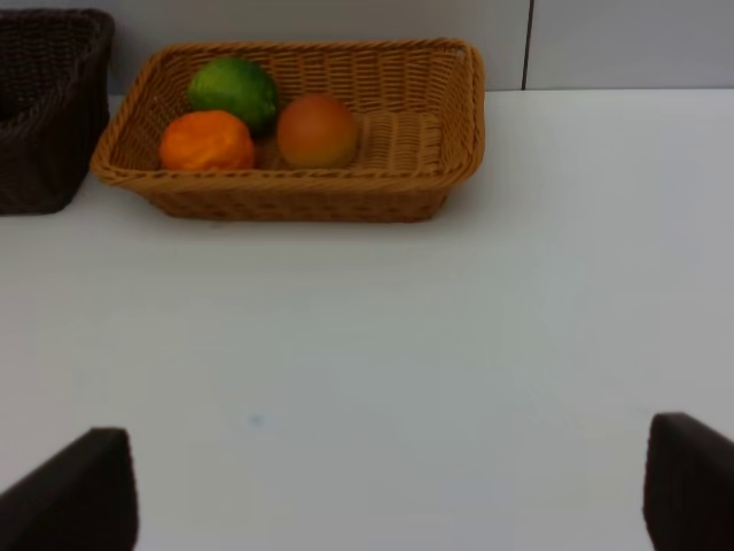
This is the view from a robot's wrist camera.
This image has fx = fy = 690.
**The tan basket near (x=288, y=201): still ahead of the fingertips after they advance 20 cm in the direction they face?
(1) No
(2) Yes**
(2) Yes

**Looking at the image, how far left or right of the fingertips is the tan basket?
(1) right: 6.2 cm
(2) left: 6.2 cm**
(2) left: 6.2 cm

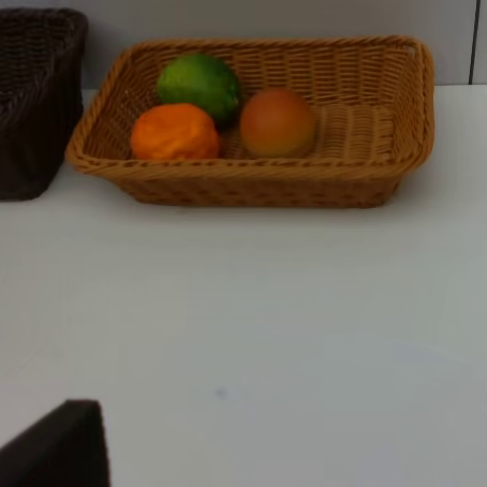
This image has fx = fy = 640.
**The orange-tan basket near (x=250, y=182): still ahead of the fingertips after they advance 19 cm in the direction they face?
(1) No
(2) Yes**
(2) Yes

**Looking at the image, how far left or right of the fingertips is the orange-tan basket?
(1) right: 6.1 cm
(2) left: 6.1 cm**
(2) left: 6.1 cm

